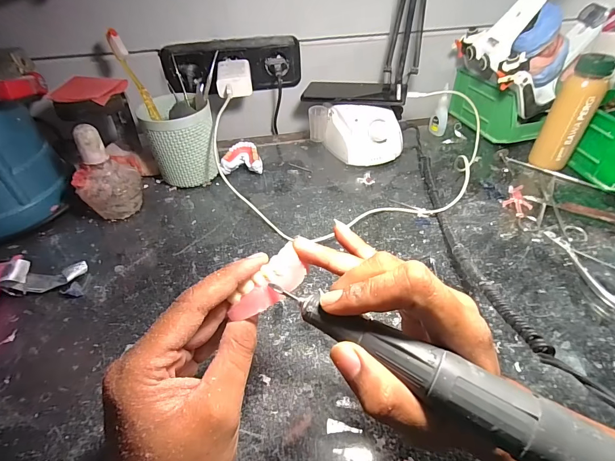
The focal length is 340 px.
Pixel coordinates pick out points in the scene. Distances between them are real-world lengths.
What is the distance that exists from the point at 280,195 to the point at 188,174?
13.6 cm

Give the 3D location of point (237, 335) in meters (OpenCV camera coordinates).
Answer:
(-0.039, 0.059, 0.188)

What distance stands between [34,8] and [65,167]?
21.2 centimetres

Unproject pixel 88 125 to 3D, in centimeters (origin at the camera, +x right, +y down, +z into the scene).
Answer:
(-25.4, -12.2, 39.1)

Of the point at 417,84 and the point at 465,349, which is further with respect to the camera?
the point at 417,84

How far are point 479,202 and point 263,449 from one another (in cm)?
39.3

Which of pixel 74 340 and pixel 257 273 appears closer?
pixel 257 273

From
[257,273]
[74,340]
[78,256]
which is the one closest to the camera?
[257,273]

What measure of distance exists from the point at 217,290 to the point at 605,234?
18.45 inches

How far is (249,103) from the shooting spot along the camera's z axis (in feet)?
1.98

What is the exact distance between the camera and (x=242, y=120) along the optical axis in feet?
2.02

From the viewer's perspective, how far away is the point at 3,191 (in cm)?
40.1

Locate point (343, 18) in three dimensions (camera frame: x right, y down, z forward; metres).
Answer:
(0.059, -0.347, 0.550)

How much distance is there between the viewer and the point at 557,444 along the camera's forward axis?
12.9 centimetres

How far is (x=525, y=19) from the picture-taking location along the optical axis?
1.540 feet

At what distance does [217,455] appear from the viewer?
0.17 m

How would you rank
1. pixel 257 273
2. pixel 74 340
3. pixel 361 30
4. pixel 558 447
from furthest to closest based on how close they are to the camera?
pixel 361 30 > pixel 74 340 > pixel 257 273 > pixel 558 447

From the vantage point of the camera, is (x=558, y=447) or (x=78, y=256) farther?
(x=78, y=256)

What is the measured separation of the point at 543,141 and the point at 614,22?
6.57 inches

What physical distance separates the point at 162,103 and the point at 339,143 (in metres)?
0.28

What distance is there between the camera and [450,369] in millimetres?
149

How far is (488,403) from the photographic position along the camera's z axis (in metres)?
0.14

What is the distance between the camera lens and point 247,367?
184mm
